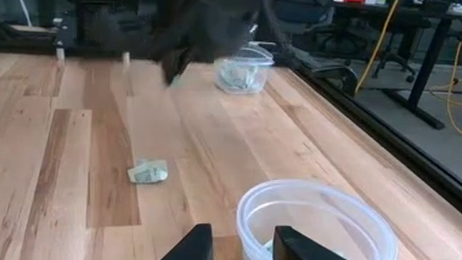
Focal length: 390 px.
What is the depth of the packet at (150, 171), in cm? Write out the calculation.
Real span: about 4.0 cm
Edges: (128, 173), (167, 170)
Span in pixels = sqrt((167 - 128)^2 + (173 - 170)^2) = 39 px
Depth = focal length * real span / span in pixels = 390 * 4.0 / 39 = 40.0 cm
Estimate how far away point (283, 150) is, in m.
0.493
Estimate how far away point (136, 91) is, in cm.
59.4
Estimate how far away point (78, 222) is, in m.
0.332
